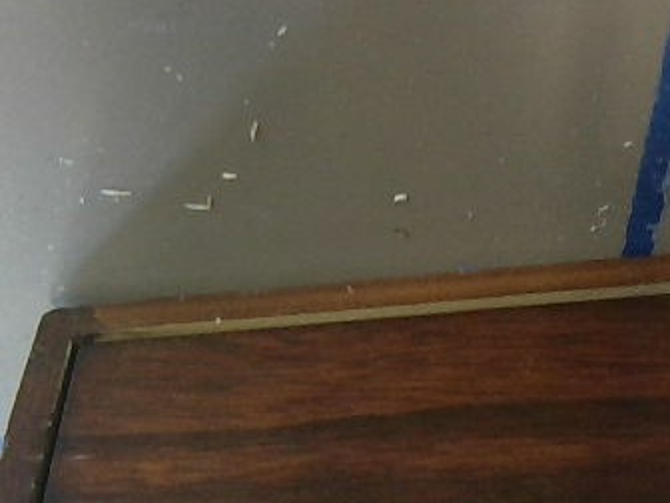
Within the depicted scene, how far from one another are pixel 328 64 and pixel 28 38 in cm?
7.1

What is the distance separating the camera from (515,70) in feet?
0.769

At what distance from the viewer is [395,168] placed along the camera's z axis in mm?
255

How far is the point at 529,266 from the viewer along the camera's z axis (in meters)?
0.280

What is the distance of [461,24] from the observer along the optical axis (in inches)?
8.90

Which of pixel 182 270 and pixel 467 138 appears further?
pixel 182 270

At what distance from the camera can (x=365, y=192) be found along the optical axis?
0.855 ft

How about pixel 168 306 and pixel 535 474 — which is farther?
pixel 168 306

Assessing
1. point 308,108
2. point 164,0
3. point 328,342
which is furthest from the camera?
point 328,342

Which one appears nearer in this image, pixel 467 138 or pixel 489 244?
pixel 467 138

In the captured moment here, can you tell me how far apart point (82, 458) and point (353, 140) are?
0.111 meters

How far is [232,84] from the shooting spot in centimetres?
23.7

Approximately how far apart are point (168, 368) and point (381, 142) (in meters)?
0.088

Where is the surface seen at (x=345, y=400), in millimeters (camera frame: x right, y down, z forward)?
(3, 40, 252)

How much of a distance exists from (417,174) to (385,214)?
16mm

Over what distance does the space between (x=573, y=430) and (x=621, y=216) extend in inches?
2.70

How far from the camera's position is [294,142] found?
0.818 ft

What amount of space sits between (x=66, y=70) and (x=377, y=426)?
0.119 m

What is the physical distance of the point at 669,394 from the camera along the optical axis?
9.48 inches

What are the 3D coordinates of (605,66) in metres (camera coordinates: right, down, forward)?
(0.067, -0.046, 0.234)

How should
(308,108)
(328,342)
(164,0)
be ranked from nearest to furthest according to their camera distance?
(164,0)
(308,108)
(328,342)

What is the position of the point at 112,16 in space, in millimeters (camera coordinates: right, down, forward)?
(-52, -55, 224)

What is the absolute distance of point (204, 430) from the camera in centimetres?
25.0
